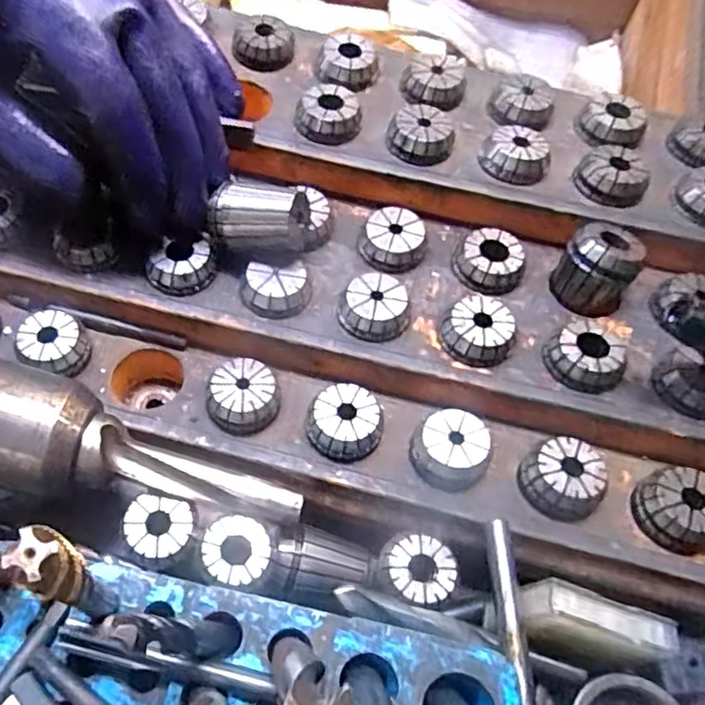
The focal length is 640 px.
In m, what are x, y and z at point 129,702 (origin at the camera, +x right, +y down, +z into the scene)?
(-0.080, 0.125, 0.209)

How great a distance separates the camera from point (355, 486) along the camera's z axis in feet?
0.875

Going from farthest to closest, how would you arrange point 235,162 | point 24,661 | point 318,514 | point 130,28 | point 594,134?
point 594,134
point 235,162
point 318,514
point 130,28
point 24,661

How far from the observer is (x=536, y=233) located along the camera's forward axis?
32.8 centimetres

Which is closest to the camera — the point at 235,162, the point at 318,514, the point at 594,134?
the point at 318,514

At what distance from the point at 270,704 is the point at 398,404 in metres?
0.137

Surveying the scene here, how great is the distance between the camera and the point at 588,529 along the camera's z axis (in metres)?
0.265

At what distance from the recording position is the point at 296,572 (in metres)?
0.256

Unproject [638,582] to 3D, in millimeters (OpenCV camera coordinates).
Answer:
(110, 93, 265)

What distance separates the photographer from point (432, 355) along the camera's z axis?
28.7cm

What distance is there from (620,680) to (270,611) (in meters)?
0.146

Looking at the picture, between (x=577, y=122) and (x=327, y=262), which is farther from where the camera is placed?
(x=577, y=122)

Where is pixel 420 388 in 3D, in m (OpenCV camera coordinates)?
(0.027, 0.018, 0.288)

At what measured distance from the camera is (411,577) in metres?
0.253

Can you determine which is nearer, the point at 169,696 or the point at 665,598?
the point at 169,696

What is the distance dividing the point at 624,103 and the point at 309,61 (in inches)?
6.24

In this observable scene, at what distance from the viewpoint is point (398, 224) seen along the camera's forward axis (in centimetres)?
31.5

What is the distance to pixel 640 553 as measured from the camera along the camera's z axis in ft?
0.863

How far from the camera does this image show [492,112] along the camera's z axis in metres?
0.347

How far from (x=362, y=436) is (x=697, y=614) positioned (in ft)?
0.488

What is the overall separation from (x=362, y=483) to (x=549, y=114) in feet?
0.695

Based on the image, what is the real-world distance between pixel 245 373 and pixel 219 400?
0.017 metres

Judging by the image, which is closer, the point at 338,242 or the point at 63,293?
the point at 63,293
